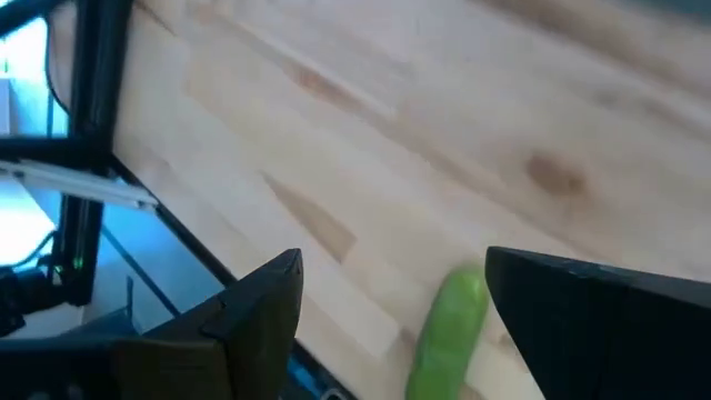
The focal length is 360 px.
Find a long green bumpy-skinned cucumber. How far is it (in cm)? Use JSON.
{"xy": [458, 311], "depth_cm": 22.4}
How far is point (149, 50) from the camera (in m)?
0.388
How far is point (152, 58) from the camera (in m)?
0.388
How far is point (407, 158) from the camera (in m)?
0.257
